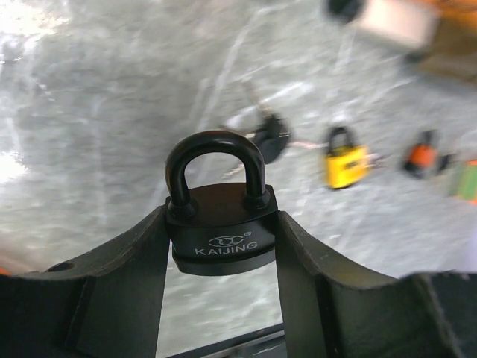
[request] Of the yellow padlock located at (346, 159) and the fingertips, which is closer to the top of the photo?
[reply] the yellow padlock located at (346, 159)
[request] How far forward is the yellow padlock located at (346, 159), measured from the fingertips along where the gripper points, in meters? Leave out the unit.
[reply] 0.140
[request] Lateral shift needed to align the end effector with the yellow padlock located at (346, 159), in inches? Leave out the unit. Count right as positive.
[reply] 4.9
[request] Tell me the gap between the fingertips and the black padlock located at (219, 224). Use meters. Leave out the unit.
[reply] 0.022
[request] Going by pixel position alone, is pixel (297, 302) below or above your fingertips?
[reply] below
